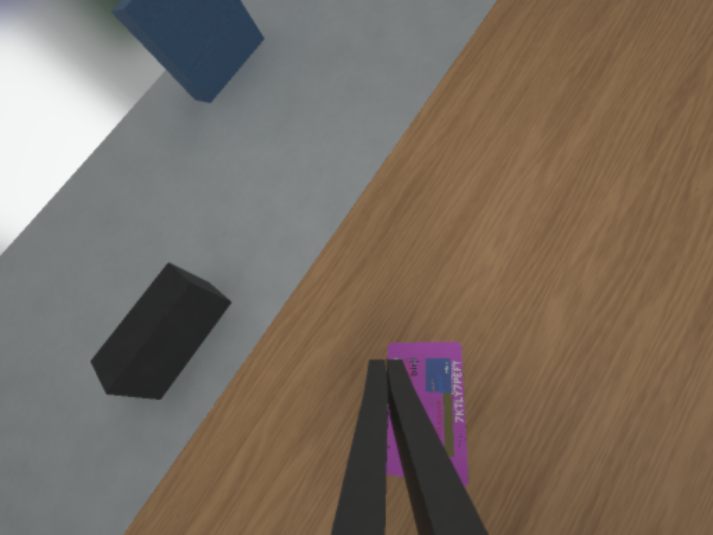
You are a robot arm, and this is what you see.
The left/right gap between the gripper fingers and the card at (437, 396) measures 4.3 centimetres right.
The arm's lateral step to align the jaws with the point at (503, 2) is 15.4 centimetres right.
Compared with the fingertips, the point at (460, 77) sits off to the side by 9.7 centimetres right.
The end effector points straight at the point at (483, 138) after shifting 10.4 centimetres right and 9.7 centimetres up.
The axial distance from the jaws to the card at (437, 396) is 7.3 centimetres.
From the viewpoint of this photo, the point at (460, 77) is 34.3 centimetres away.
